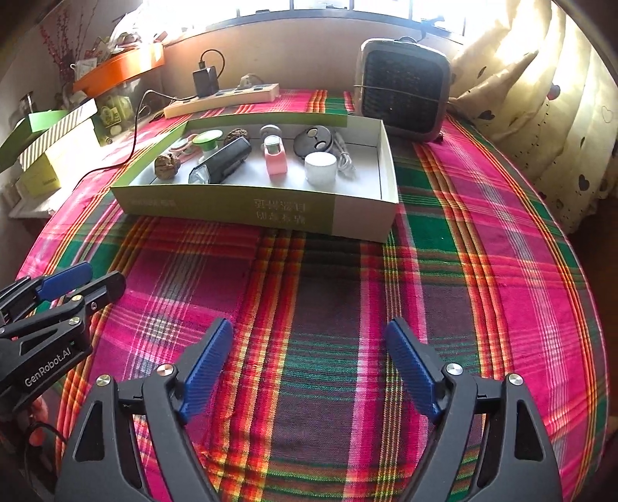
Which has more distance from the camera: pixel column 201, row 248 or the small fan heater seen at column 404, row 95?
small fan heater seen at column 404, row 95

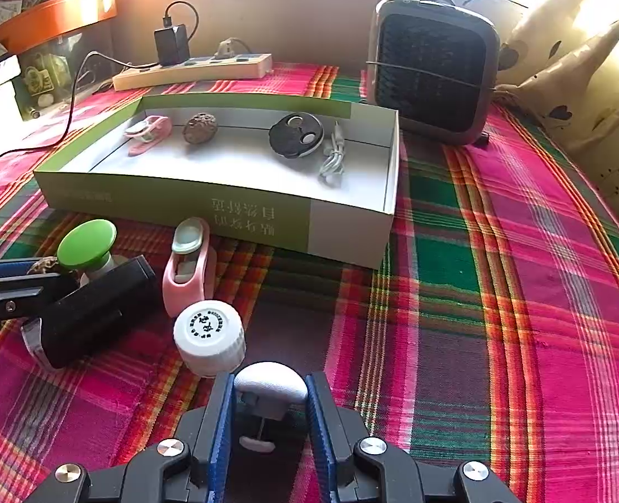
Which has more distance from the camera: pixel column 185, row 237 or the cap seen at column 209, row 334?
pixel column 185, row 237

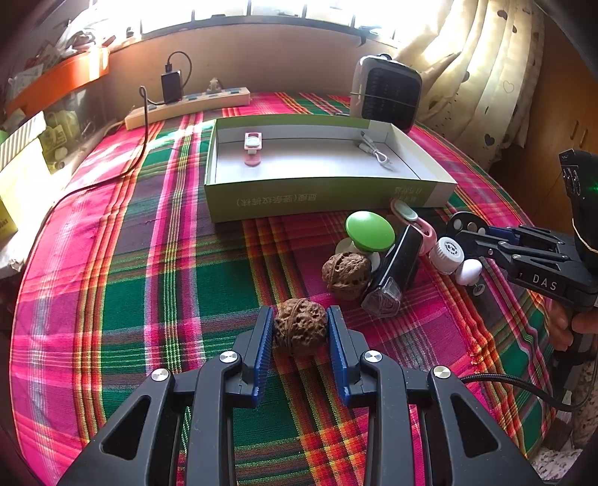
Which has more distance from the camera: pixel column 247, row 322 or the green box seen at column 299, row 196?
green box seen at column 299, row 196

